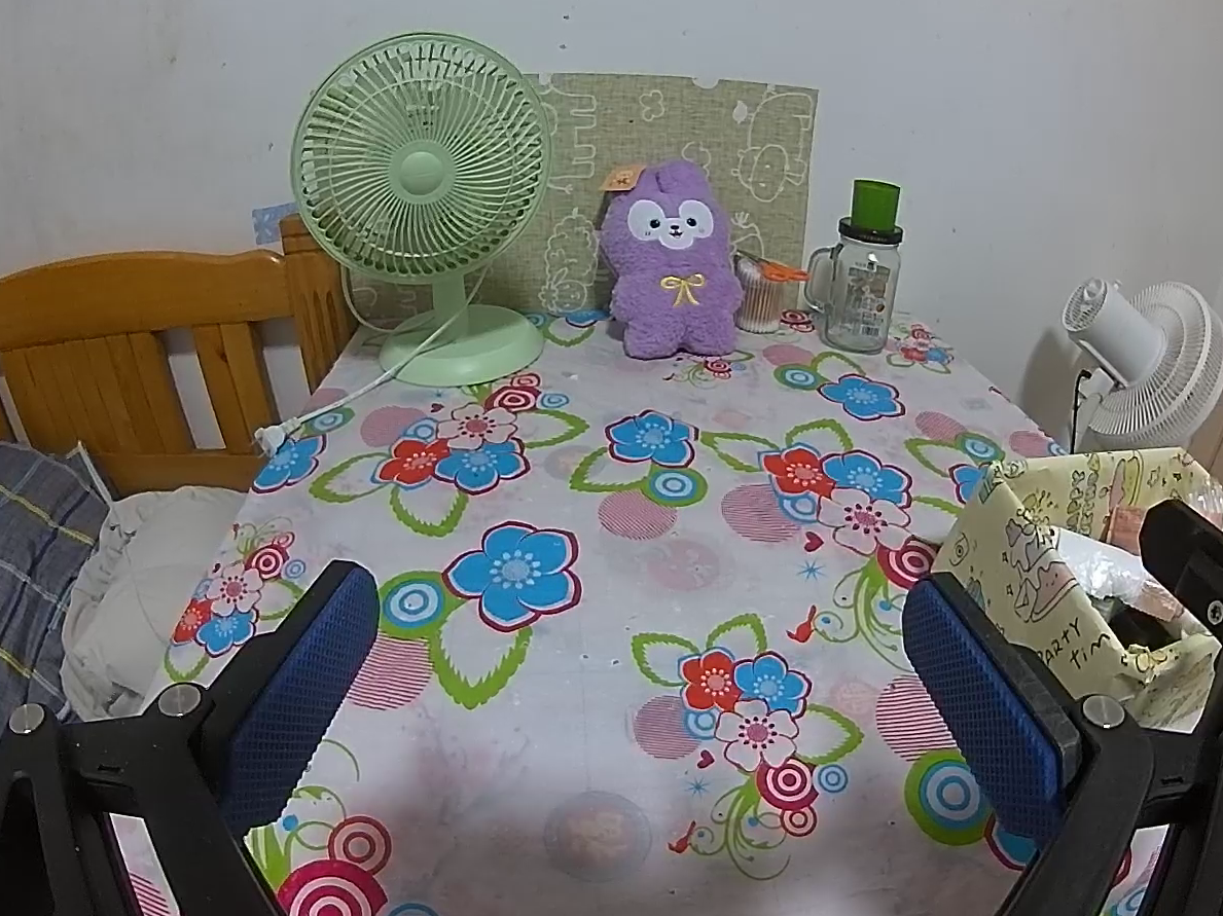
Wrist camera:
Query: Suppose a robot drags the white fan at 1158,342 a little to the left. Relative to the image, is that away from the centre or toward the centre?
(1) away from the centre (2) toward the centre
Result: 2
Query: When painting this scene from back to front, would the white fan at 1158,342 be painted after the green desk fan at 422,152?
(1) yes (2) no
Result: 2
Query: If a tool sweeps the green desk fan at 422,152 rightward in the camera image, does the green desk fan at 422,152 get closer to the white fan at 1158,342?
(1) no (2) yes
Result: 2
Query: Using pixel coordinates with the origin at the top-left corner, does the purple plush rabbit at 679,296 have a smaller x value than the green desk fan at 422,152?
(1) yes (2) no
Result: 2
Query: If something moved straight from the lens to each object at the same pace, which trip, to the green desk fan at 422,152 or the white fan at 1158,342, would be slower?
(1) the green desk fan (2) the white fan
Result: 2
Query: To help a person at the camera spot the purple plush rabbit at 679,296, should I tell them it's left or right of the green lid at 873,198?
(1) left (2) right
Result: 1
